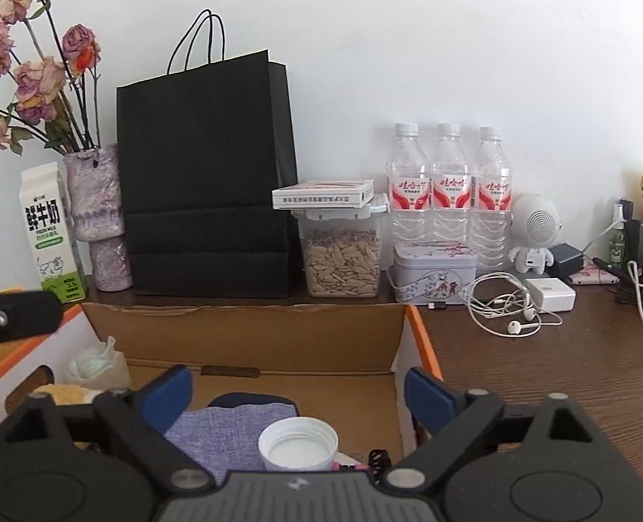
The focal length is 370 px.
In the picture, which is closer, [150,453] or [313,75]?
[150,453]

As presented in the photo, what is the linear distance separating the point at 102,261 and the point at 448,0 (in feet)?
2.29

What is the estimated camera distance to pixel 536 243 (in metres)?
0.48

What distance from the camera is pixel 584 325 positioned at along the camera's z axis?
1.208 ft

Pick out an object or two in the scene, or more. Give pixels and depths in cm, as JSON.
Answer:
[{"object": "orange-edged open cardboard box", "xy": [250, 337], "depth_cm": 31.5}, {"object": "white bottle cap", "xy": [299, 446], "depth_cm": 17.3}, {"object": "lilac woven cloth", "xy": [220, 436], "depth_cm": 19.3}, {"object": "brown wooden counter", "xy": [545, 372], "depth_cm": 29.5}, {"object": "white earphones", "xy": [514, 328], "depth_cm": 36.3}]

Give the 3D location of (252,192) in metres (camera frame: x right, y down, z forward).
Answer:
(-0.088, -0.089, 0.460)

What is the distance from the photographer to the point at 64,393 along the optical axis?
19.9cm

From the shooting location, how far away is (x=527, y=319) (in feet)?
1.27

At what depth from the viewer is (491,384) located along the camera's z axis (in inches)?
11.45

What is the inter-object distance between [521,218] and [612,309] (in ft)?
0.63

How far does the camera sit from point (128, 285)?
55.3 centimetres

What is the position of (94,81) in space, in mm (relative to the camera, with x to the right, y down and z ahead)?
(-402, -333, 513)

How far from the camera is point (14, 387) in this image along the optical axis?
21.0cm

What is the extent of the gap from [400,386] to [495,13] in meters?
0.56

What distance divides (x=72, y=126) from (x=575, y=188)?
823 mm

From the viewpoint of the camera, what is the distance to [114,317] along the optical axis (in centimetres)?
32.3

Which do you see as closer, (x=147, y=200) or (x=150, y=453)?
(x=150, y=453)
